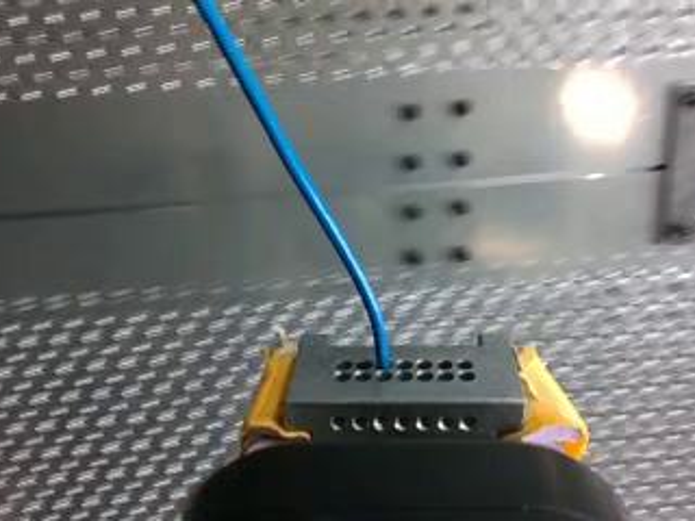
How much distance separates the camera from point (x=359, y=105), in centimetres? 39.3 centimeters
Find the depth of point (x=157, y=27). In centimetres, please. 38.4 centimeters
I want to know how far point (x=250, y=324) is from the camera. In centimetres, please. 43.0 centimeters
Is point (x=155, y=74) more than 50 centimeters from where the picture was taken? no
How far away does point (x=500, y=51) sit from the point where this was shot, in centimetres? 38.4 centimeters
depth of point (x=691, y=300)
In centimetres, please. 42.4 centimeters
